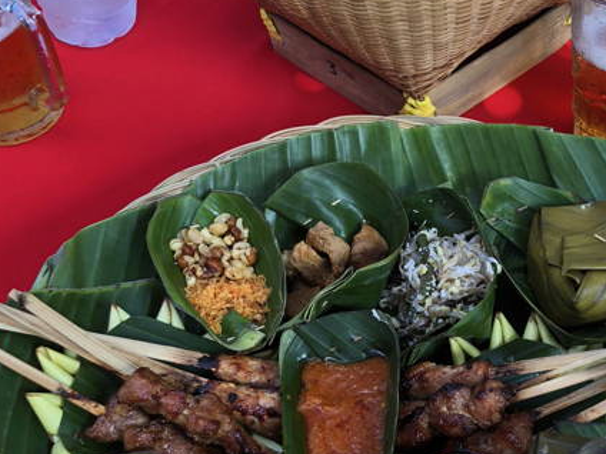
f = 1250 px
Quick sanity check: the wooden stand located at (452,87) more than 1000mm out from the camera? No.
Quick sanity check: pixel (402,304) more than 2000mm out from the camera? No.
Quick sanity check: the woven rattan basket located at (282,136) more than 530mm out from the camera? Yes.
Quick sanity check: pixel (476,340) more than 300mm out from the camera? Yes.
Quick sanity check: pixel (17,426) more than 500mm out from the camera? Yes.
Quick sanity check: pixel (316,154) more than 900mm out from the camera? No.
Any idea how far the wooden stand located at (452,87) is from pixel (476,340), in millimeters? 220
